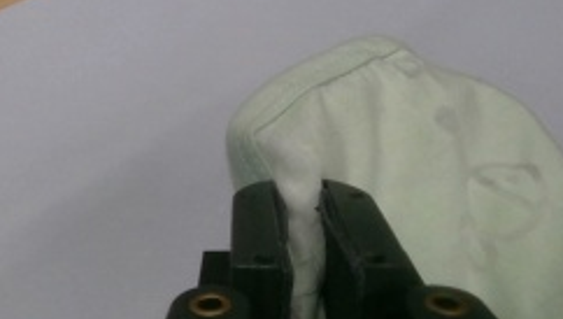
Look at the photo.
> how much further back is point (526, 240) compared to point (257, 245)
23 mm
> Seen from the camera, which is farther off, point (154, 52) or point (29, 157)?
point (154, 52)
> distance camera point (445, 8)
389 mm
> What's the depth to point (187, 84)?
312 mm
> What distance separates point (173, 33) from the camera?
339 mm
